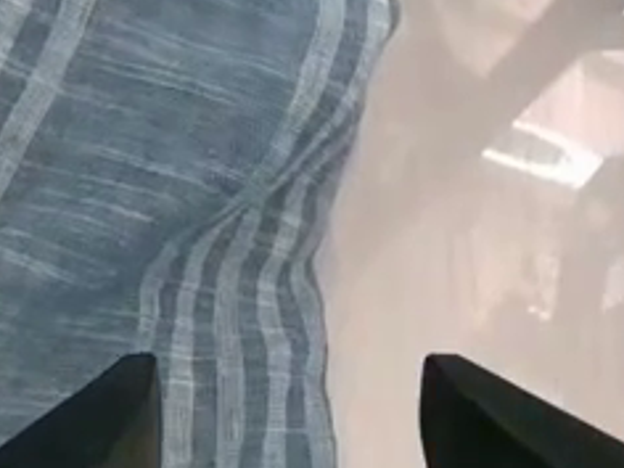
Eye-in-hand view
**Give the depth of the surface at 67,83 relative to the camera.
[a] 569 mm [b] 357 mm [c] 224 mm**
c

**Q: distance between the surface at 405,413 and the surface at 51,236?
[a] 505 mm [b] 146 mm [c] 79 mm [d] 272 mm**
b

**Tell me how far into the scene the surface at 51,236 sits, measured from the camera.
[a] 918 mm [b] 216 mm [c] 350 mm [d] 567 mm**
b

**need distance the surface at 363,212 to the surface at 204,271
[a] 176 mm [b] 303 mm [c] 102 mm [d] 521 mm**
c

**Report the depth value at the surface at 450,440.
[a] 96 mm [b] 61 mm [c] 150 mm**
a

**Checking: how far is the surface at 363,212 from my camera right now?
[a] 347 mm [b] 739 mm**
a

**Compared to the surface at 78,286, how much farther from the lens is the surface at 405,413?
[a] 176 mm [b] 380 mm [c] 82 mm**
c

